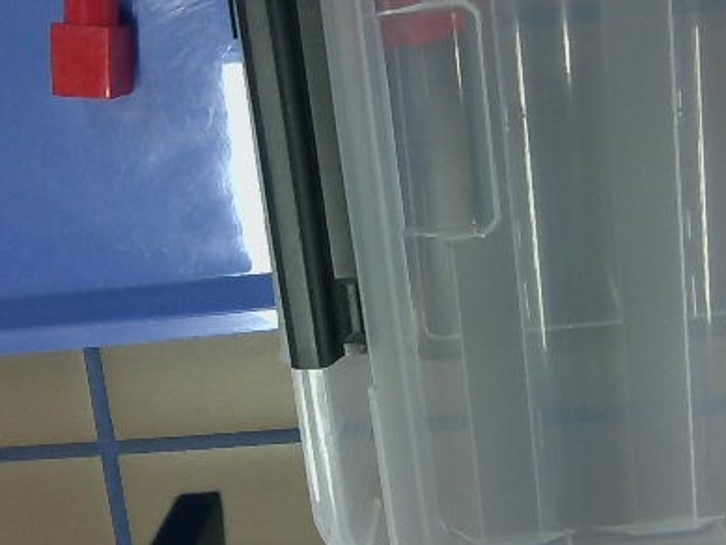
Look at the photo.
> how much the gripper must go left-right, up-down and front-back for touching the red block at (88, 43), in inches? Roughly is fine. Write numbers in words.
Left: seven inches, up: four inches and forward: twelve inches
